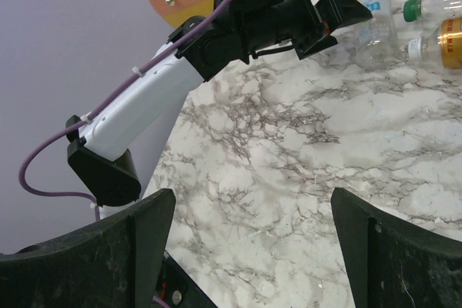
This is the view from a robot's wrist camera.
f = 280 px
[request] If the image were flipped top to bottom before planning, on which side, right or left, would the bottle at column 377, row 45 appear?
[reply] right
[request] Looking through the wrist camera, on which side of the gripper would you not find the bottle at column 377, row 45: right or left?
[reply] left
